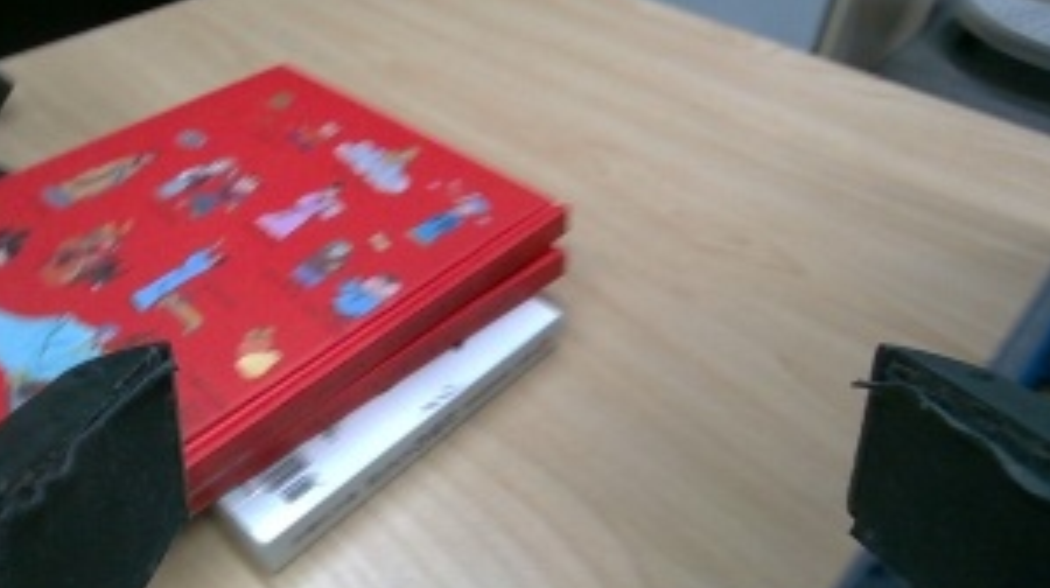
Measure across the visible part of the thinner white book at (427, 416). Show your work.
Actual span ~ 12.9 cm
Edges: (236, 541), (559, 331)
Span in the image = sqrt((559 - 236)**2 + (541 - 331)**2) = 385 px
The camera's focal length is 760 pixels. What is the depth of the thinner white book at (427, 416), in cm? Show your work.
Distance from the camera = focal length * actual span / span in the image = 760 * 12.9 / 385 = 25.5 cm
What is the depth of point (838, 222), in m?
0.331
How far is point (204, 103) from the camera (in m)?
0.335
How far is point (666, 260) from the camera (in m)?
0.314
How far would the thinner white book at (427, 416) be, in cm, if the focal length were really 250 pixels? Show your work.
Distance from the camera = focal length * actual span / span in the image = 250 * 12.9 / 385 = 8.4 cm
